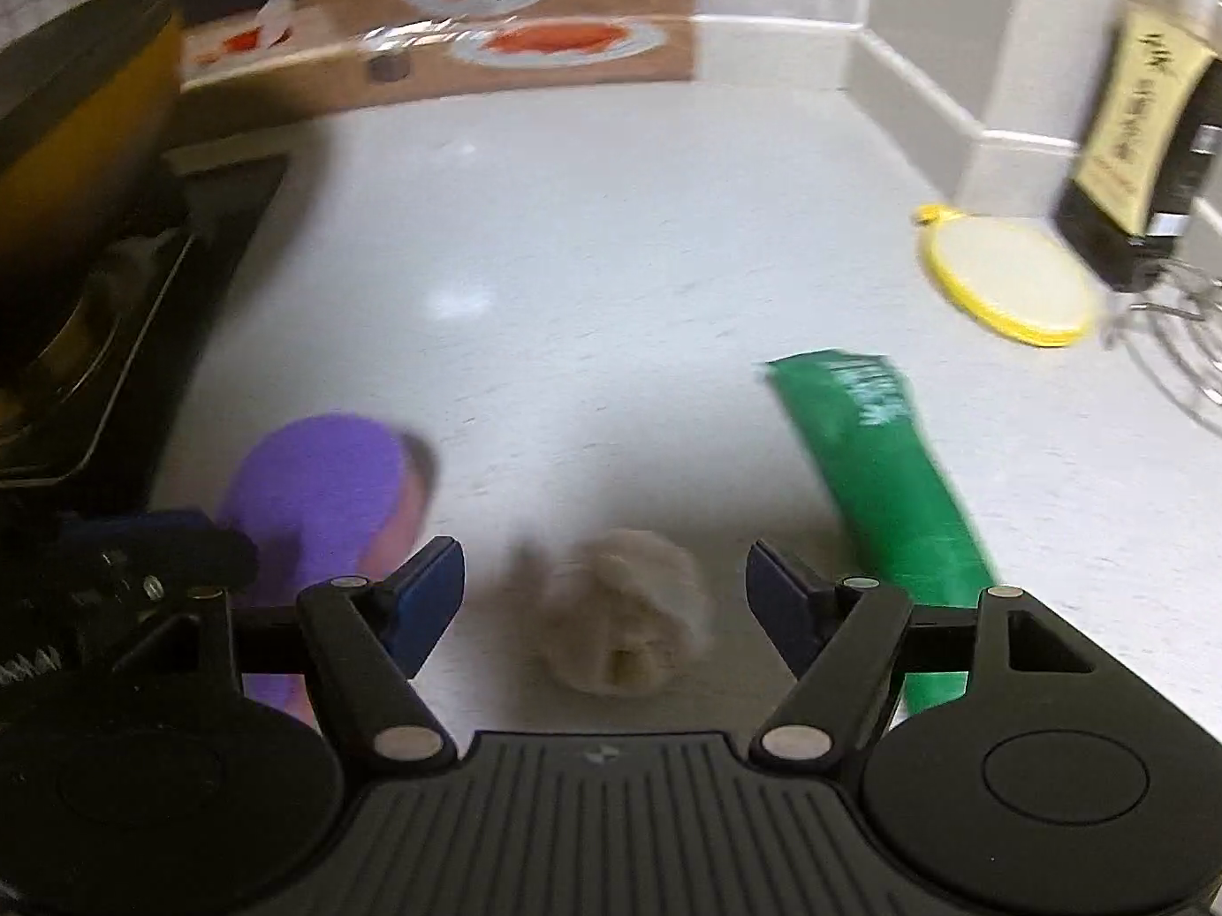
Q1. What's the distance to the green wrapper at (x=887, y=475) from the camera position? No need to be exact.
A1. It's 21 cm away.

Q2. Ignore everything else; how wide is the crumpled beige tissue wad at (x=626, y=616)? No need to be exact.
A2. Probably around 5 cm.

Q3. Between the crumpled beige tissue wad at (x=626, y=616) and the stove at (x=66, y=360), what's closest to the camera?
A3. The crumpled beige tissue wad is closest.

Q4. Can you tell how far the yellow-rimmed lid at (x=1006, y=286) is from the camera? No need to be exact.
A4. Approximately 31 cm.

